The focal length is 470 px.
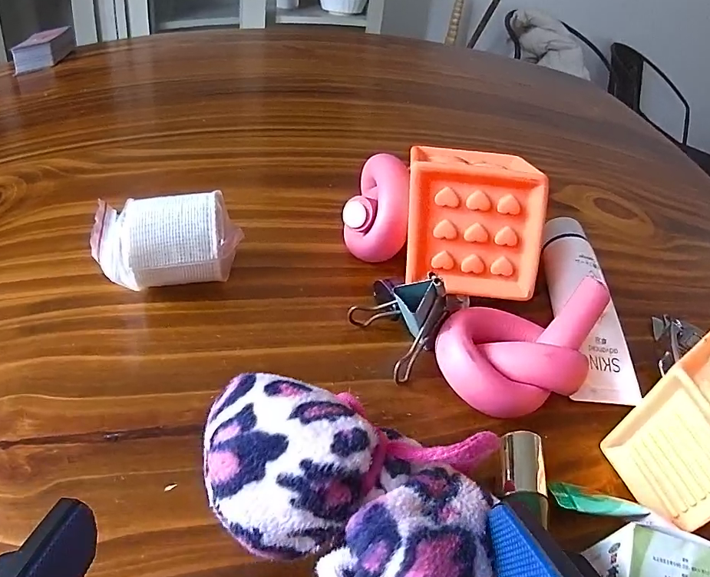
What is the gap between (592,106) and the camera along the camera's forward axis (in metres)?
0.563

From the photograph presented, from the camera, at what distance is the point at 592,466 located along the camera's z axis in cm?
16.0

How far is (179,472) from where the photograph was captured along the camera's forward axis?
0.440 feet

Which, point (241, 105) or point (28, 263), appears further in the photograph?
point (241, 105)

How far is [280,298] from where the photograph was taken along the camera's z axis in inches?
7.81

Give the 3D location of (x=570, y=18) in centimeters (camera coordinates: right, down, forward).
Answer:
(106.1, -132.3, 183.6)

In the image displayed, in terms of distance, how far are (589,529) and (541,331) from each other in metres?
0.079

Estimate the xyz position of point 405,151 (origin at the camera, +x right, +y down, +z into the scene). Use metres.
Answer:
(0.037, -0.096, 0.323)

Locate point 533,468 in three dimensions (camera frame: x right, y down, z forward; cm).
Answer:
(5.7, 5.3, 13.2)

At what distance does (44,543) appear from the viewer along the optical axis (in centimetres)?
6.8

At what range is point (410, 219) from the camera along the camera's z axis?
7.12 inches

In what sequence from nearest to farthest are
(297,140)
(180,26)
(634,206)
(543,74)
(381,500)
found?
1. (381,500)
2. (297,140)
3. (634,206)
4. (543,74)
5. (180,26)

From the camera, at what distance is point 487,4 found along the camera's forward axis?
1748 mm

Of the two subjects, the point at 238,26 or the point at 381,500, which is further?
the point at 238,26

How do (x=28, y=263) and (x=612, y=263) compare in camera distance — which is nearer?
(x=28, y=263)

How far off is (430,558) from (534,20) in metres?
2.029

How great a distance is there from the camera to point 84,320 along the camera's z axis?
0.173 meters

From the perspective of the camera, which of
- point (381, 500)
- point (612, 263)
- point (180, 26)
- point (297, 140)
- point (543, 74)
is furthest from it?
point (180, 26)

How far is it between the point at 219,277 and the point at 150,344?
1.55 inches

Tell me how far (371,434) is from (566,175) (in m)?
0.323

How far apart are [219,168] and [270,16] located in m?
1.421

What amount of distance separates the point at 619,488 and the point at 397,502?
0.385 ft

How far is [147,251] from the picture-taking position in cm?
16.8
